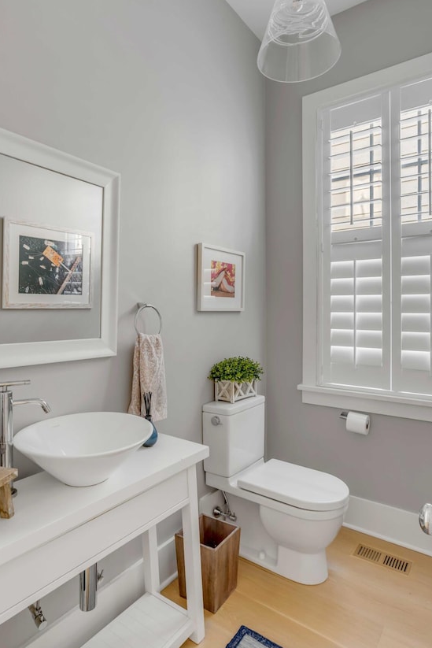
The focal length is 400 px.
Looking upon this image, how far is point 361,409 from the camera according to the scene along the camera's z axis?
2323 millimetres

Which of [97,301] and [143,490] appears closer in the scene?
[143,490]

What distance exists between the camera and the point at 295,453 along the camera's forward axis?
2.58 meters

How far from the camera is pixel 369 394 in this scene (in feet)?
7.46

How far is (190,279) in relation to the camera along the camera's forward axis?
199 centimetres

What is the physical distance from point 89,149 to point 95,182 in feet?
0.41

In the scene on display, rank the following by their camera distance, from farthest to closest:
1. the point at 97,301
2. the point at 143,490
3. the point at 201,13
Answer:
the point at 201,13 > the point at 97,301 > the point at 143,490

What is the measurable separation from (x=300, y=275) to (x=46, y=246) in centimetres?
164

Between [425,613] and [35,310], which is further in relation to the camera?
[425,613]

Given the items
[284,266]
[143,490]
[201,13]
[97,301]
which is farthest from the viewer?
[284,266]

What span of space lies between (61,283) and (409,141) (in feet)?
6.47

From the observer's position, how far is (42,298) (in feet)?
4.32

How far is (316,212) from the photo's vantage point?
95.9 inches

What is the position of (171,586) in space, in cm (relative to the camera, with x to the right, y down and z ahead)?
(-21, 119, 184)

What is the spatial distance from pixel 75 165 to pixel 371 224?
166 centimetres

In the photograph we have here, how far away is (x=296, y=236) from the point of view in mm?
2542

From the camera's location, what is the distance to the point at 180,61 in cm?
189

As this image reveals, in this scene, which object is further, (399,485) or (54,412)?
(399,485)

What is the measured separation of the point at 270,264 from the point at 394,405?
44.7 inches

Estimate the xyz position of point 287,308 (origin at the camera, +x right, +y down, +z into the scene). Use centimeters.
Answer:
(46, -11, 259)

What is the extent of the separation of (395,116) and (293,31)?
1123 mm

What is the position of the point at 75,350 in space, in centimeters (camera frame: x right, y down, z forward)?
(-51, 10, 142)

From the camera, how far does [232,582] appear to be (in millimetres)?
1823
